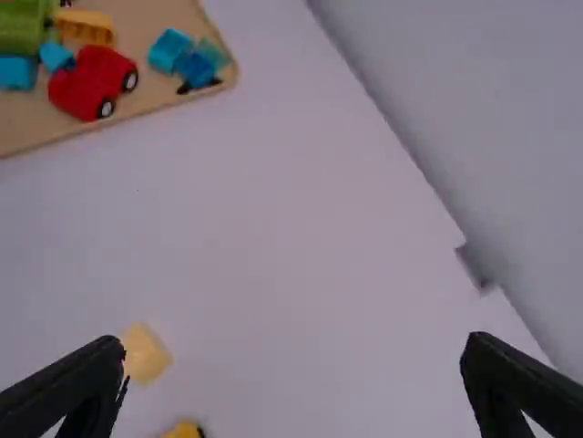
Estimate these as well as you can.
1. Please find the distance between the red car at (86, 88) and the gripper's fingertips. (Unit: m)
0.408 m.
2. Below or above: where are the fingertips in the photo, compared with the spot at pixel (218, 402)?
The fingertips appear above the spot at pixel (218, 402) in the photo.
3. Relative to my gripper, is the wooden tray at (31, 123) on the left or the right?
Left, I think.
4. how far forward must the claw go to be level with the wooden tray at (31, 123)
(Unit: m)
0.320 m along the approach axis.
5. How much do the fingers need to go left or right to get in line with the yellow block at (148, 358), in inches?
From here, 5.2 in left.
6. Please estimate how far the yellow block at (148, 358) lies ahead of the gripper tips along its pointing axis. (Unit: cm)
I'd say 16.7 cm.
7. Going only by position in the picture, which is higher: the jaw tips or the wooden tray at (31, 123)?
In the picture, the wooden tray at (31, 123) appears higher than the jaw tips.
